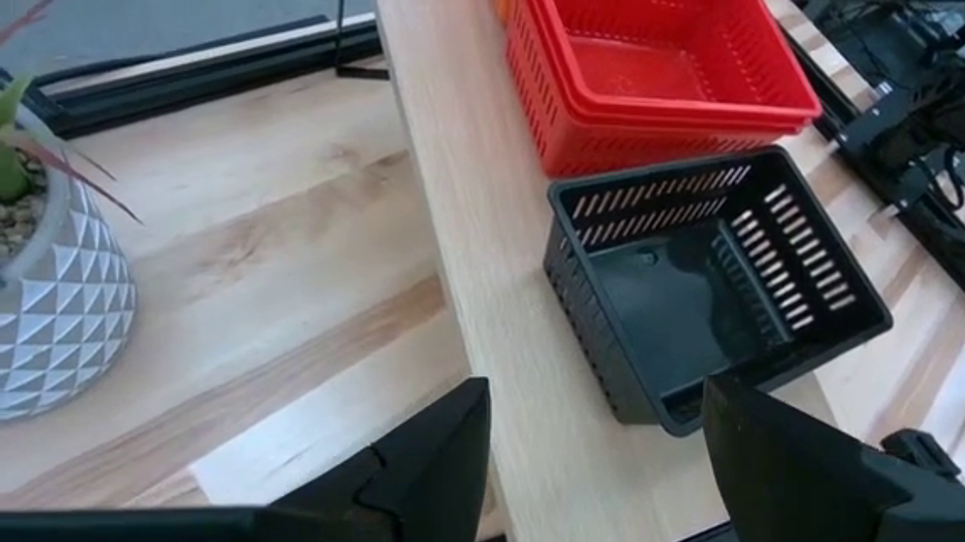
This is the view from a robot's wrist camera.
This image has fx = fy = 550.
How much left-right adjustment before the fingers are lined up with the potted plant seen at (65, 276)?
A. right: 22.0 cm B. left: 22.0 cm
Answer:
B
Compute the x-y correction (end-effector frame, no approach) needed to point the gripper at the red basket seen at (629, 105).
A. right: 2.5 cm; up: 5.6 cm B. left: 2.5 cm; down: 5.6 cm C. left: 2.5 cm; up: 5.6 cm D. right: 2.5 cm; down: 5.6 cm
Answer:
A
Distance of the black basket seen at (707, 277) from the gripper fingertips?
A. 21.9 cm B. 133.7 cm C. 40.0 cm D. 73.1 cm
Answer:
A
Along the tool's pointing axis, how far past the tip is the red basket seen at (629, 105)?
A. 15.5 cm B. 10.5 cm C. 7.1 cm
Answer:
A
